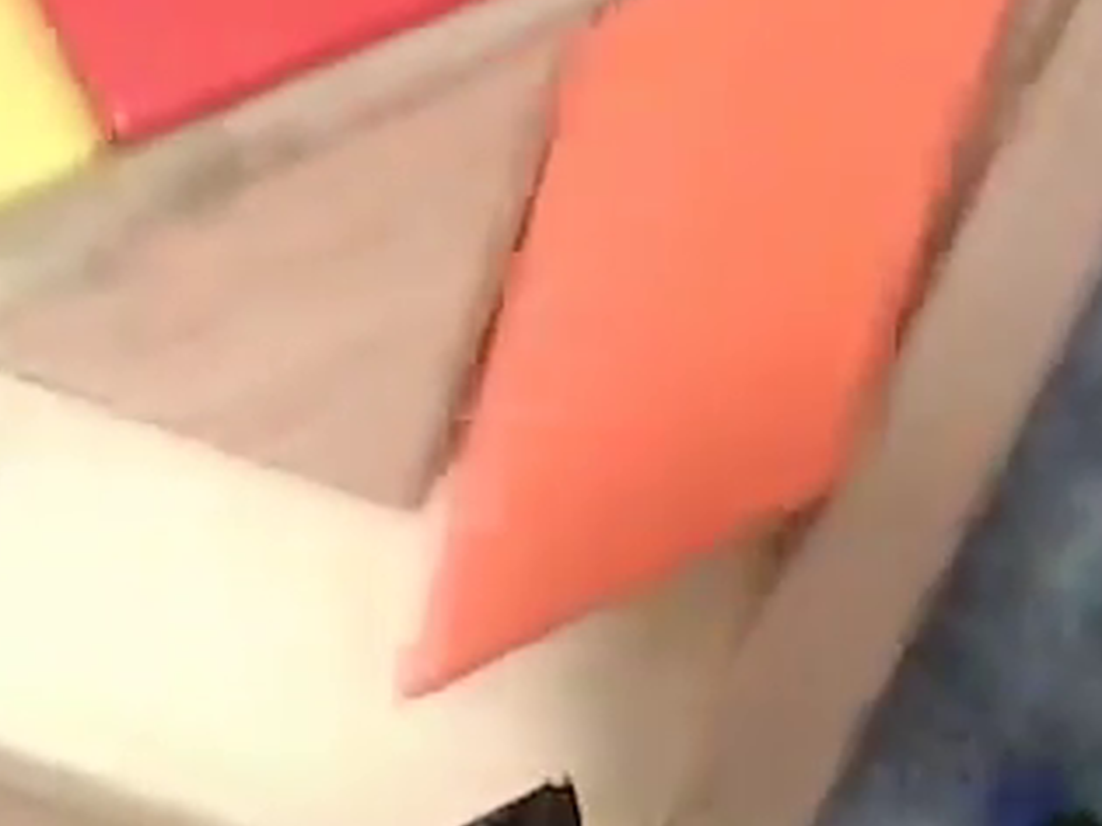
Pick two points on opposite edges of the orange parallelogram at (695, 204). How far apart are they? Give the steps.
Real size ≈ 2.6 cm
Edges: (550, 158), (920, 277)
Apparent size = √((920 - 550)² + (277 - 158)²) = 389 px
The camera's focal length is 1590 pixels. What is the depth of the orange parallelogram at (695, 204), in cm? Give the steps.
Distance = focal length × real size / apparent size = 1590 × 2.6 / 389 = 10.6 cm
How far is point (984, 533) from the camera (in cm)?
11.9
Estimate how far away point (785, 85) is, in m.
0.101
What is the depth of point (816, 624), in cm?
11.6
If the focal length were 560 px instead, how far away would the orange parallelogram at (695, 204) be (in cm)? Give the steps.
Distance = focal length × real size / apparent size = 560 × 2.6 / 389 = 3.7 cm
